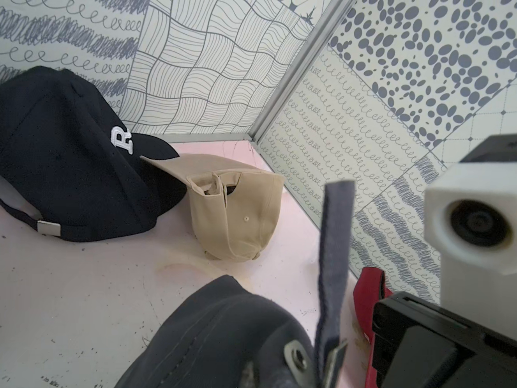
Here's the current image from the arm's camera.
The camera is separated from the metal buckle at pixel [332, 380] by eight centimetres.
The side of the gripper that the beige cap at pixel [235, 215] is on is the left.
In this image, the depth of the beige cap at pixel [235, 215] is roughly forty-four centimetres.
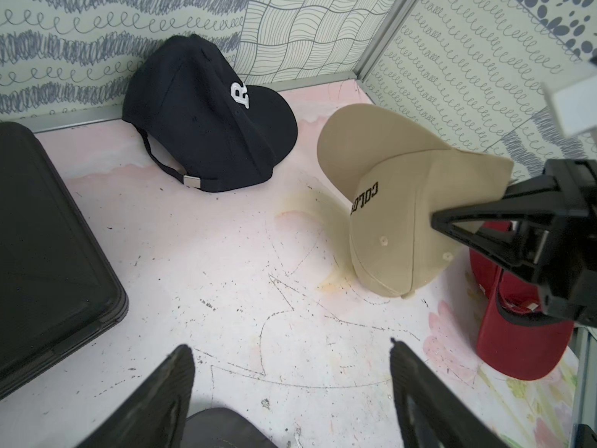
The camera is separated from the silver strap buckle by thirty-two centimetres.
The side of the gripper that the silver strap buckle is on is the left.
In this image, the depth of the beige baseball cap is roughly twenty-five centimetres.
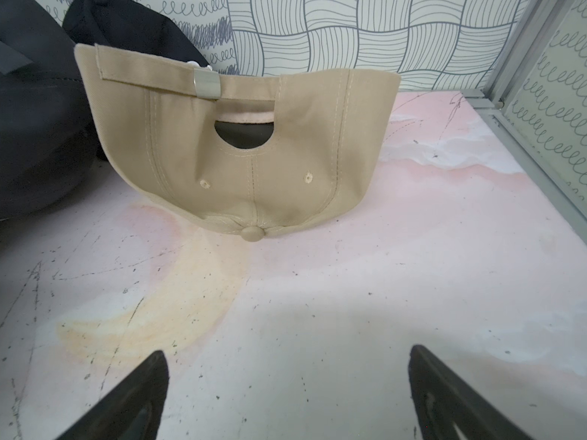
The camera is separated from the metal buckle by twenty centimetres.
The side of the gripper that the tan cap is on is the left.
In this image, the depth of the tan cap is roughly twenty-four centimetres.
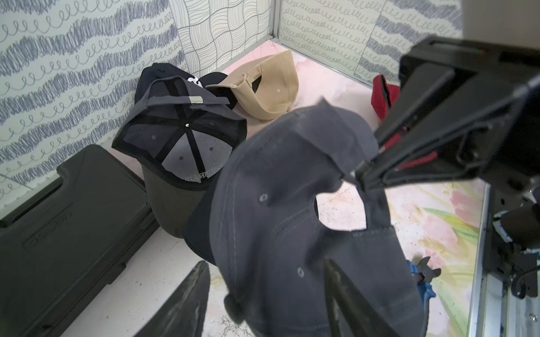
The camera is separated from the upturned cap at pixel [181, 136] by forty-one centimetres.
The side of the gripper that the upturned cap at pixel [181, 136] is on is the left.
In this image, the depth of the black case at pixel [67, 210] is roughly twenty-eight centimetres.
